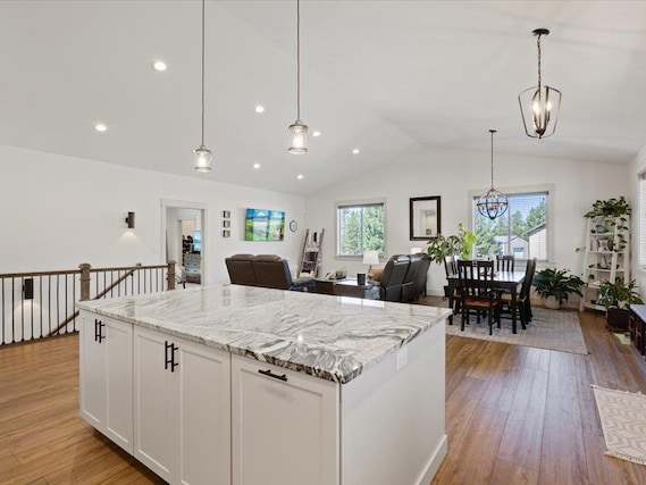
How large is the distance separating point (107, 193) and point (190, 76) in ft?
9.09

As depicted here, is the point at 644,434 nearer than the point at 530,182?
Yes

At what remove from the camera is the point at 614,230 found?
19.9 ft

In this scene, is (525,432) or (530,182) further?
(530,182)

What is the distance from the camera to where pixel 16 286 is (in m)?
4.94

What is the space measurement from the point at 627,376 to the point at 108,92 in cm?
652

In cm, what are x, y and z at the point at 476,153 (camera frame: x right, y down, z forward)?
(344, -198, 779)

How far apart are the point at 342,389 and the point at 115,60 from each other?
448 cm

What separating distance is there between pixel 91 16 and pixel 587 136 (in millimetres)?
6163

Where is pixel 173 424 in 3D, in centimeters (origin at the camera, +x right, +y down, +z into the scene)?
(-75, 90, 175)

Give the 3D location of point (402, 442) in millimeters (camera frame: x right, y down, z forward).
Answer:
(369, 926, 1616)

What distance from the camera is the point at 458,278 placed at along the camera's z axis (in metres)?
5.44

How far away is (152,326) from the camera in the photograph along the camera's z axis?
1.82 metres

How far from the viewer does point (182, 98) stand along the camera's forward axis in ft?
15.9

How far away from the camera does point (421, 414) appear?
183cm

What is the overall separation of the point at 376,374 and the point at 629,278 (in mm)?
6613

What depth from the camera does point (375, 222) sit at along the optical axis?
372 inches

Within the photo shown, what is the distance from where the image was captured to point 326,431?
3.98ft

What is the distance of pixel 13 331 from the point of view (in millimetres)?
4461

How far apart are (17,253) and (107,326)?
411 centimetres

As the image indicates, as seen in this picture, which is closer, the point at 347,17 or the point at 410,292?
the point at 347,17

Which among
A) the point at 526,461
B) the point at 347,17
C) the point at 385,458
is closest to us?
the point at 385,458

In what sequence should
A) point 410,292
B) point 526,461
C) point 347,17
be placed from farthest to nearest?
point 410,292 → point 347,17 → point 526,461
